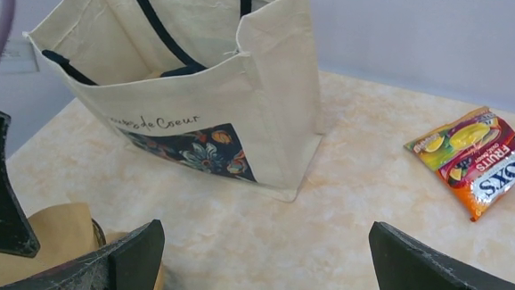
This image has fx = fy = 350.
- What's the left-right separation from the fingertips to the brown paper coffee filter at column 62, row 227? In centimetres, please.
- It's 18.2 centimeters left.
- Identify whether the candy packet is left or right of the gripper in the image.
- Right, no doubt.
- Would the brown paper coffee filter at column 62, row 227 remain out ahead of the end effector after it moves 4 centimeters forward?
- Yes
- Along the gripper's axis, how far is the candy packet ahead of the jaws? In centimetres, please.
- I'd say 25.1 centimeters.
